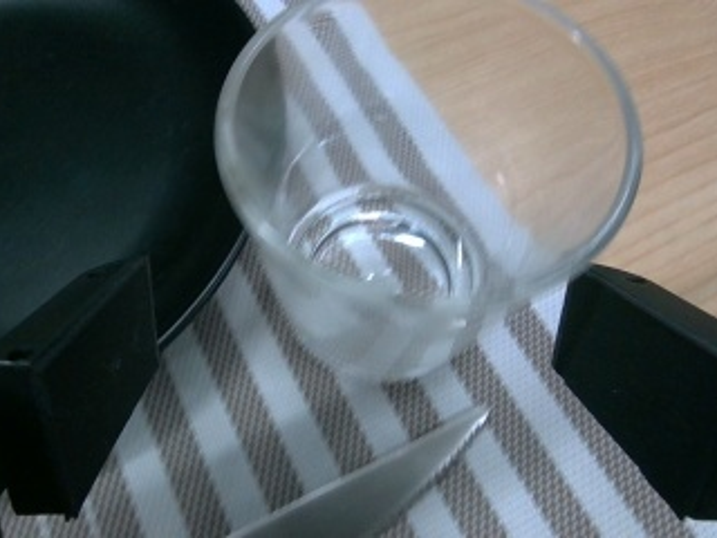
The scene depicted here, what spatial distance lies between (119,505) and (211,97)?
138mm

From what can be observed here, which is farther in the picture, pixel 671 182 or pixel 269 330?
pixel 671 182

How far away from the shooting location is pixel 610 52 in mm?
214

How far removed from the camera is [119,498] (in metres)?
0.13

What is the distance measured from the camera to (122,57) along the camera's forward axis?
0.605ft

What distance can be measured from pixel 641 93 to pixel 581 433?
140 mm

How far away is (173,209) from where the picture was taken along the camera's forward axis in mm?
161

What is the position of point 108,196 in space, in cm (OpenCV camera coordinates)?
(-8.8, -2.6, 16.3)

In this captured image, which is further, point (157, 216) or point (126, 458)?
point (157, 216)

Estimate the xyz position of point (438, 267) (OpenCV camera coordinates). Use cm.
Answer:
(2.7, 0.0, 17.0)

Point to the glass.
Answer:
(431, 191)

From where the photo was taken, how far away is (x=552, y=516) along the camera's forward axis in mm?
142

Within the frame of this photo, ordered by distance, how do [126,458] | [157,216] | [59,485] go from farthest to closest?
[157,216]
[126,458]
[59,485]

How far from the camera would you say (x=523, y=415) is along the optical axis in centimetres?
15.3

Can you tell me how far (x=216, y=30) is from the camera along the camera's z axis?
177 mm

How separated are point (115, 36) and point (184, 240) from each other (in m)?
0.10

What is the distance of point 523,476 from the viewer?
0.15m

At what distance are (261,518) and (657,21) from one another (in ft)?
0.83
